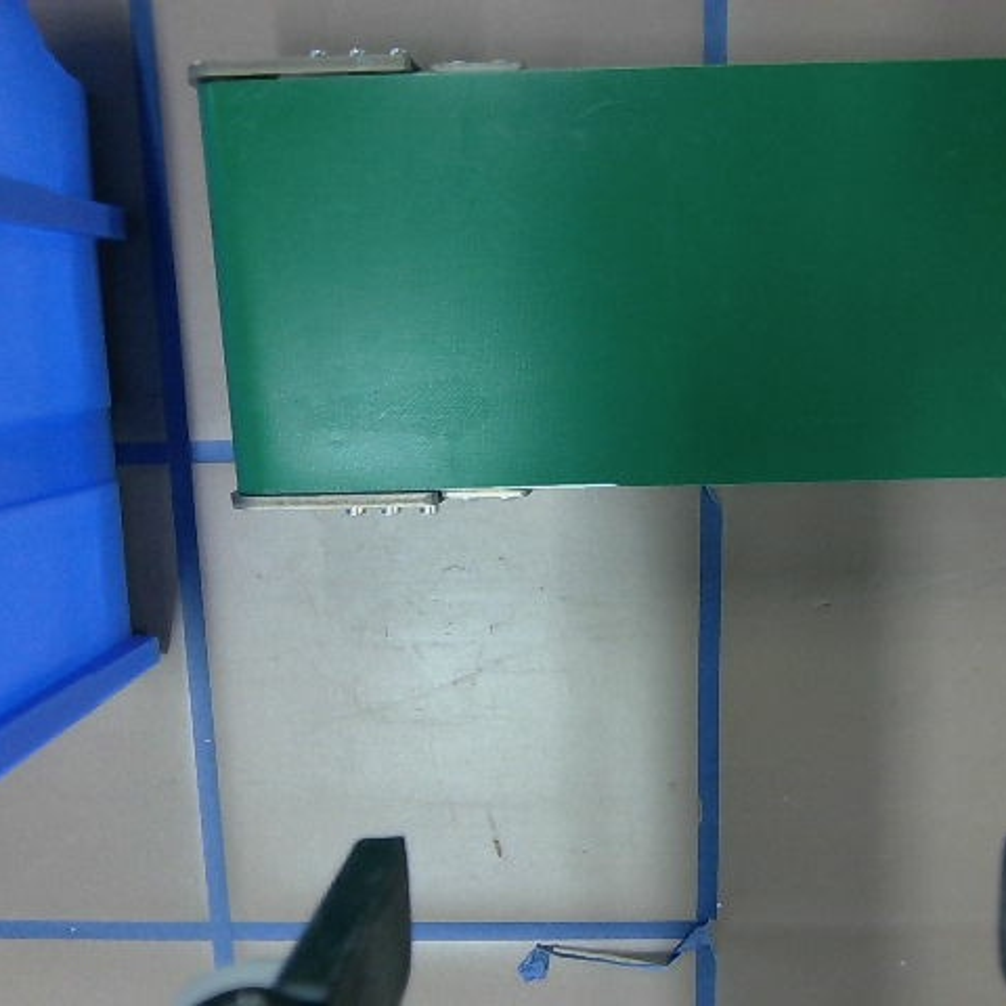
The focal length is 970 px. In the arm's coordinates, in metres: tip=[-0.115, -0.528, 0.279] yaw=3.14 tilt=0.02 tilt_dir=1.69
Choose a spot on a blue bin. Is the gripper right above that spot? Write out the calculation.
Blue bin: at (49, 644)
Spot straight below the gripper: (668, 550)
Error right in the image: about -0.248 m
Error up in the image: about -0.020 m
Image right, in the arm's axes = (cos(yaw), sin(yaw)) = (cos(3.14), sin(3.14)) = (-1.000, 0.002)
Image up, in the arm's axes = (-sin(yaw), cos(yaw)) = (-0.002, -1.000)
Move = error right * image right + error up * image up = -0.248 * (-1.000, 0.002) + (-0.020) * (-0.002, -1.000) = (0.248, 0.020) m
Goal = tip + move = (-0.115, -0.528) + (0.248, 0.020) = (0.133, -0.508) m
Distance to move = sqrt(0.248^2 + 0.020^2) = 0.249 m
Lined up (within 0.02 m)? 0.249 >= 0.02, so no
